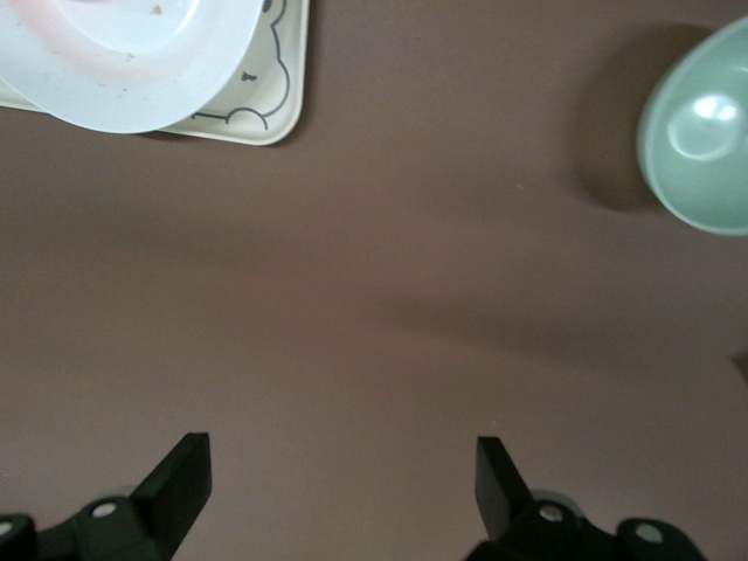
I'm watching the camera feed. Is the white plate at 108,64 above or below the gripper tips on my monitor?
above

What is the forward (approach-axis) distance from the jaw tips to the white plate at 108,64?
7.3 in

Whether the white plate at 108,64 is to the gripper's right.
nope

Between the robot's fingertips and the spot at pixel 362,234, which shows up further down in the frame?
the robot's fingertips

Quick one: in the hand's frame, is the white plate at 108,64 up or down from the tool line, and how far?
up: 7.8 in

